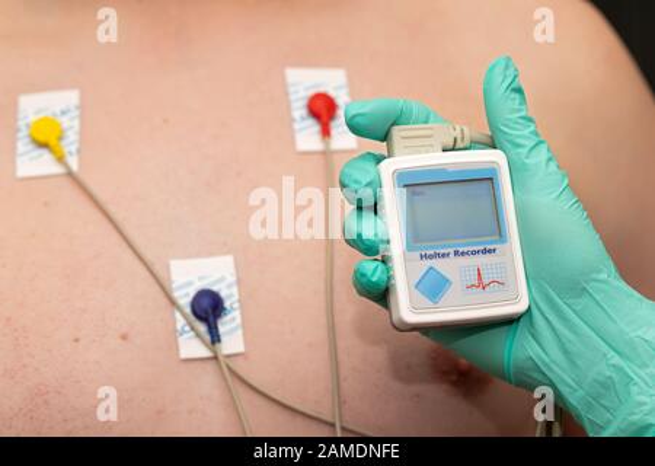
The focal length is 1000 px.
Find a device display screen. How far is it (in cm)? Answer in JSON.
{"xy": [451, 211], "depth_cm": 51.2}
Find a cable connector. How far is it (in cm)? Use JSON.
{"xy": [433, 139], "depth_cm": 51.5}
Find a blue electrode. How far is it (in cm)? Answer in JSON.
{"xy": [208, 312], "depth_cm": 55.2}
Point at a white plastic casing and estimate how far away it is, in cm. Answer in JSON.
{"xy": [456, 294], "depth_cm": 50.1}
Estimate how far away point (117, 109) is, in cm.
59.0
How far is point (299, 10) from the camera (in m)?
0.63
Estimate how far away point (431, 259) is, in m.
0.50
